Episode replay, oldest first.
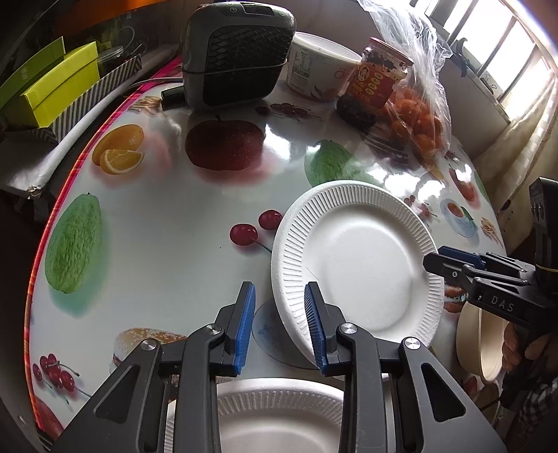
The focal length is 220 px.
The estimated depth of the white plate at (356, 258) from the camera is 17.2cm.
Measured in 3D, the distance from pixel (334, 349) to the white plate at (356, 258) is 11.3cm.
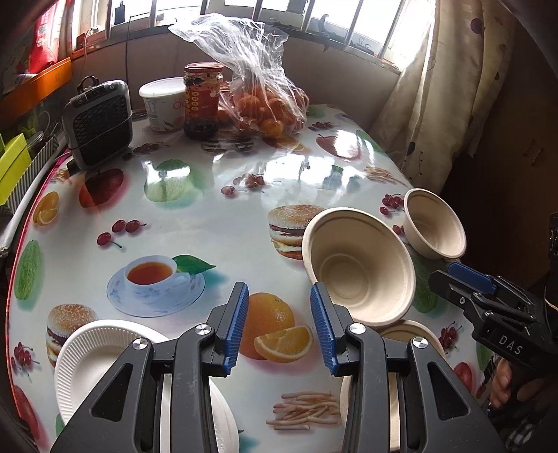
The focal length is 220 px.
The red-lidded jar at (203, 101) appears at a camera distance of 28.0cm.
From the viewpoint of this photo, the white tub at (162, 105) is 28.6cm away.
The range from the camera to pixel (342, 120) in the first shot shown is 26.6cm.
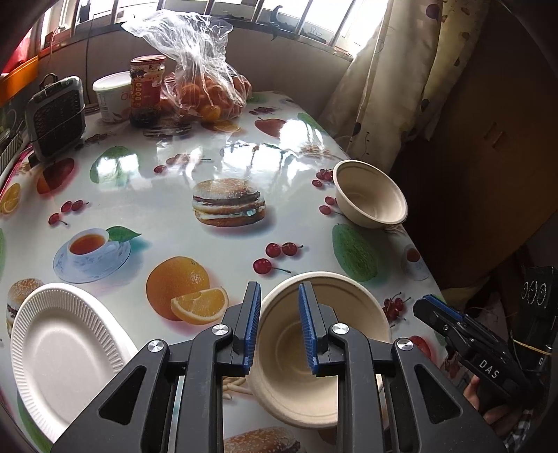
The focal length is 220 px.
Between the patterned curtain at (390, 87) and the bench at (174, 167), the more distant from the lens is the patterned curtain.
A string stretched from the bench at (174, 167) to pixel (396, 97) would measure 55.9cm.
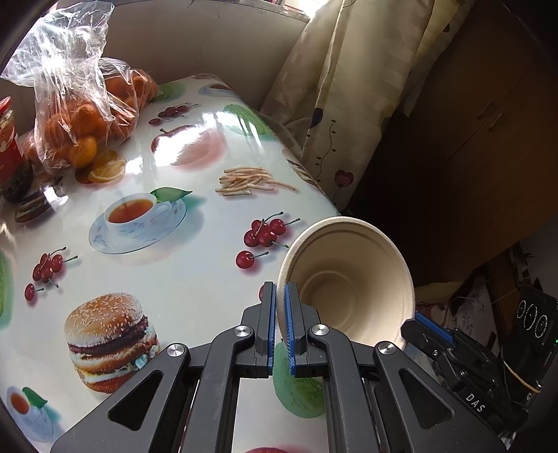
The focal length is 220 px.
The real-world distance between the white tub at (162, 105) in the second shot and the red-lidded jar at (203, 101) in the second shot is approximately 8.3cm.
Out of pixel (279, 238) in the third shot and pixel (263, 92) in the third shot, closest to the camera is pixel (279, 238) in the third shot.
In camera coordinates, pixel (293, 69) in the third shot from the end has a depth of 47.4cm.
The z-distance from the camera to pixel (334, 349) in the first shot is 7.1cm.
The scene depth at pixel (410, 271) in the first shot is 18.0cm.
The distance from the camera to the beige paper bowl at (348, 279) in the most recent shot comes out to 19.4cm.
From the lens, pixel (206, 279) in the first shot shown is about 14.2cm away.
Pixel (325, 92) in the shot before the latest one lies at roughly 64.5cm from the camera.
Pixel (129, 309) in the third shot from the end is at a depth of 16.4cm.
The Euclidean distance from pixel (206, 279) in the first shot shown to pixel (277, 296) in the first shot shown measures 5.1cm.
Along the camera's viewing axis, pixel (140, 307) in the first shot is 12.2cm out.
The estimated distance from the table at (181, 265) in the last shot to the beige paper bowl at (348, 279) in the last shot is 15.6cm.
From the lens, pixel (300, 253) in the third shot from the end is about 24.2cm away.
